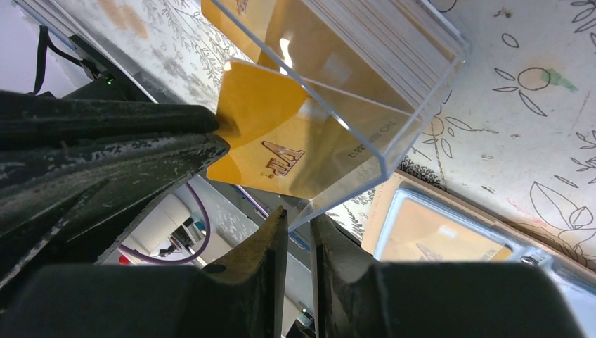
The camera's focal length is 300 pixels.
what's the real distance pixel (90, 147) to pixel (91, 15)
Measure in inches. The distance is about 13.0 inches.
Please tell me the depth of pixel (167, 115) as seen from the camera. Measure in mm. Pixel (167, 115) sits about 86 millimetres away.
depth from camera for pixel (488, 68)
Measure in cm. 10.2 centimetres from the camera.
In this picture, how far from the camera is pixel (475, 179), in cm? The camera is 13.5 centimetres from pixel (475, 179).
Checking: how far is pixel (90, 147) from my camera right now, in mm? The camera is 73 millimetres from pixel (90, 147).
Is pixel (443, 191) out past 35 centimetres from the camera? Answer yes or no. No.
